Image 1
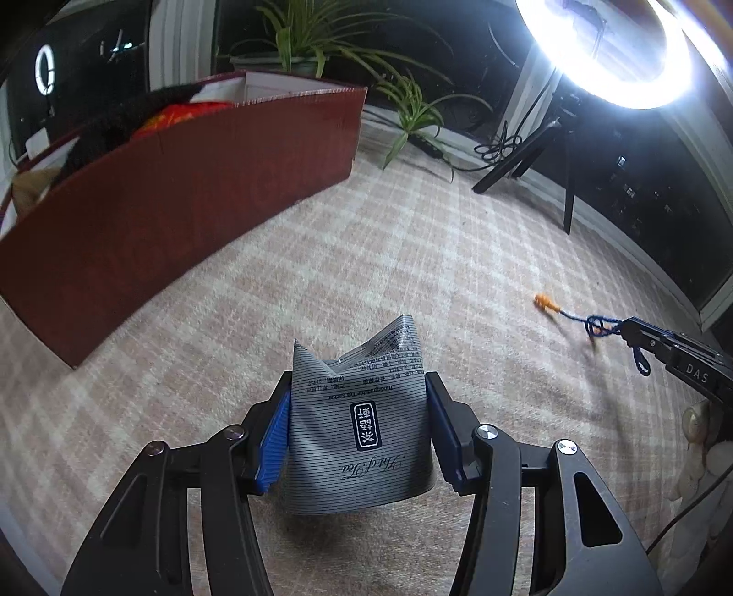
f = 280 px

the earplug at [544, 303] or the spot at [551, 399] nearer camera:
the spot at [551, 399]
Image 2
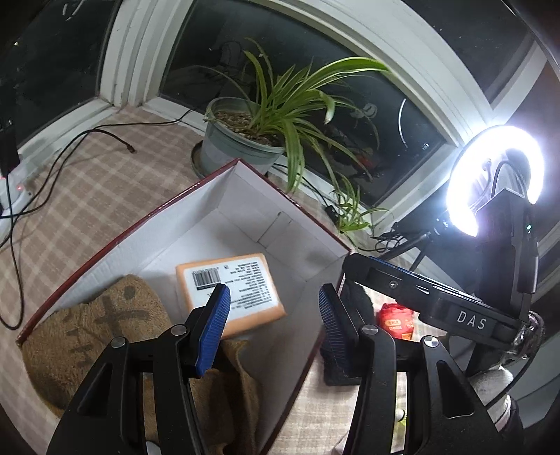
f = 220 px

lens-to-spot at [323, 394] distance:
23 cm
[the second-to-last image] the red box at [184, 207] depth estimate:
14 cm
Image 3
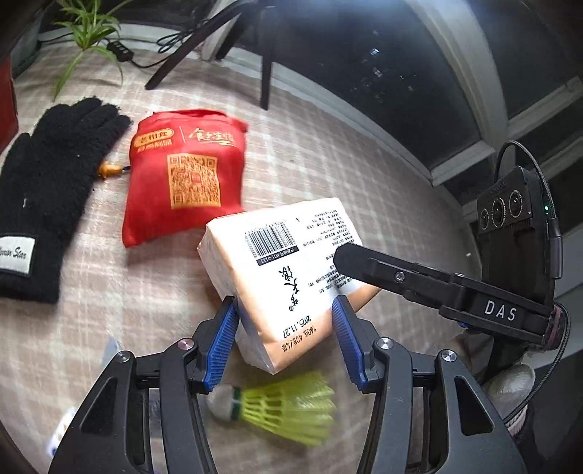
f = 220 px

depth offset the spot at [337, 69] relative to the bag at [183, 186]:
21 cm
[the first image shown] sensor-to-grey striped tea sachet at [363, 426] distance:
9 cm
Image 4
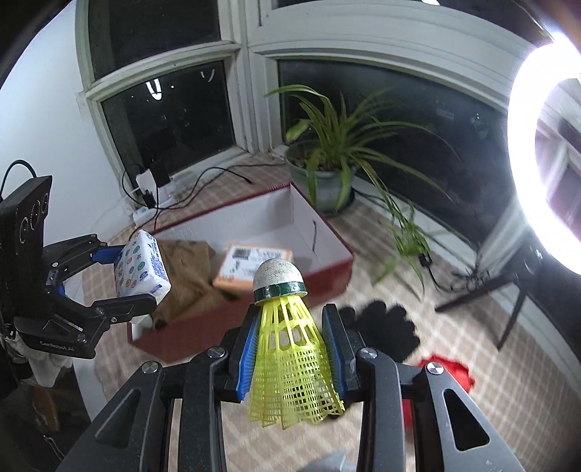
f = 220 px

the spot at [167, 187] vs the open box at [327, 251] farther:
the spot at [167, 187]
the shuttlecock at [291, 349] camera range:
9 cm
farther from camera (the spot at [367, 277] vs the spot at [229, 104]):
the spot at [229, 104]
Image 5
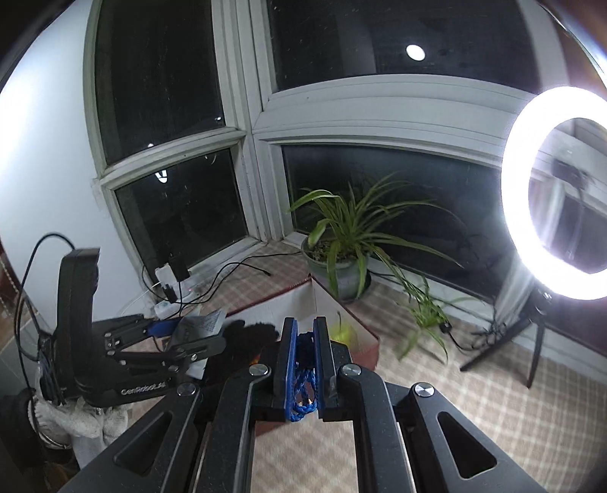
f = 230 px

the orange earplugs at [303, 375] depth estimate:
11 cm
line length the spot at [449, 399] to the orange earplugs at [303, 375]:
33 cm
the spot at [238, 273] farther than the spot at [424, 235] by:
15 cm
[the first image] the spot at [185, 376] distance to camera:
13 cm
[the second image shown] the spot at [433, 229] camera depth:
36 cm
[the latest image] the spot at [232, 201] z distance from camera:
69 cm
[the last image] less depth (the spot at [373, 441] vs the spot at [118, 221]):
the spot at [373, 441]
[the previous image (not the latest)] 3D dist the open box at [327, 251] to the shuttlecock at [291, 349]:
25 cm
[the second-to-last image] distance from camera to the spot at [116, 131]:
36 cm
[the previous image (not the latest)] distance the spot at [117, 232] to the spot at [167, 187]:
18 cm
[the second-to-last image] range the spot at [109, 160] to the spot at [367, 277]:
59 cm
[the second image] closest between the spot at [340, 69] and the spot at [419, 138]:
the spot at [340, 69]
